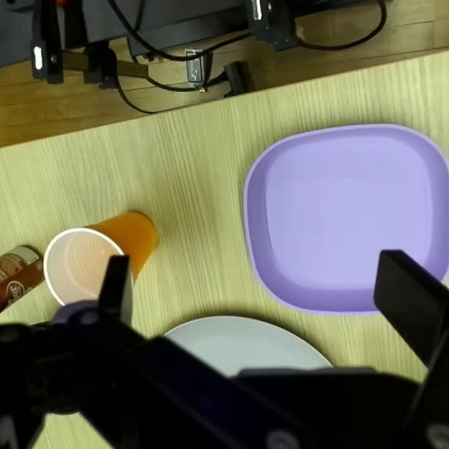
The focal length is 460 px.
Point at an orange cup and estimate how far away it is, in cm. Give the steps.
Location: (82, 247)
Edge pixels: (45, 275), (157, 242)
Size in pixels = √((157 - 45)² + (275 - 242)²) = 117 px
Actual size ≈ 12.8 cm
Depth = focal length · actual size / size in pixels = 460 · 12.8 / 117 = 50.3 cm
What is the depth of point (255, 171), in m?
0.446
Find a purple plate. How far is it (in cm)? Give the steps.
Location: (352, 195)
Edge pixels: (342, 126), (358, 313)
Size in pixels = √((358 - 342)² + (313 - 126)²) = 188 px
Actual size ≈ 18.3 cm
Depth = focal length · actual size / size in pixels = 460 · 18.3 / 188 = 44.8 cm
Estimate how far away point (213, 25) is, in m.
0.949
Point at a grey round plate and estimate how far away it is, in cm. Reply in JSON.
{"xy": [237, 343], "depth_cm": 53.0}
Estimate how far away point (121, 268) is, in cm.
14.6
